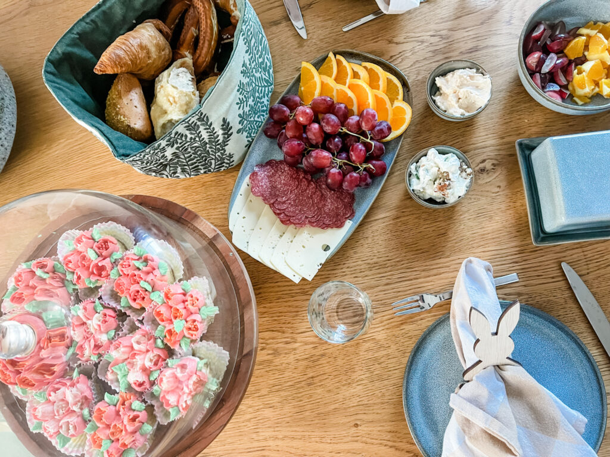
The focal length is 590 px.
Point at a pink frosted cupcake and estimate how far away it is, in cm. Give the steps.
Location: (133, 362)
Edge pixels: (108, 382), (159, 340)
Size in pixels = sqrt((159 - 108)^2 + (382 - 340)^2) = 66 px
True size: about 7.8 cm
Distance from the camera = focal length * true size / size in pixels = 590 * 7.8 / 66 = 69.7 cm
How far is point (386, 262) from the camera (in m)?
0.876
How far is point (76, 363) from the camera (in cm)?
69.1
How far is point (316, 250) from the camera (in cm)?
85.2
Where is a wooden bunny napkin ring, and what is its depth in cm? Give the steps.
Location: (492, 341)
Edge pixels: (471, 380), (514, 300)
Size in pixels = sqrt((514 - 471)^2 + (380 - 300)^2) = 91 px
True size: about 11.3 cm
Distance from the camera = focal length * true size / size in pixels = 590 * 11.3 / 91 = 73.3 cm
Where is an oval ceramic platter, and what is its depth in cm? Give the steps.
Location: (291, 238)
Edge pixels: (261, 262), (384, 60)
Size in pixels = sqrt((384 - 261)^2 + (262 - 60)^2) = 237 px
True size: about 34.7 cm
Distance from the camera = focal length * true size / size in pixels = 590 * 34.7 / 237 = 86.4 cm
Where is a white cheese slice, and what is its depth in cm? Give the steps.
Location: (313, 249)
Edge pixels: (290, 268), (351, 221)
Size in pixels = sqrt((351 - 290)^2 + (268 - 221)^2) = 77 px
True size: about 11.1 cm
Distance from the camera = focal length * true size / size in pixels = 590 * 11.1 / 77 = 85.1 cm
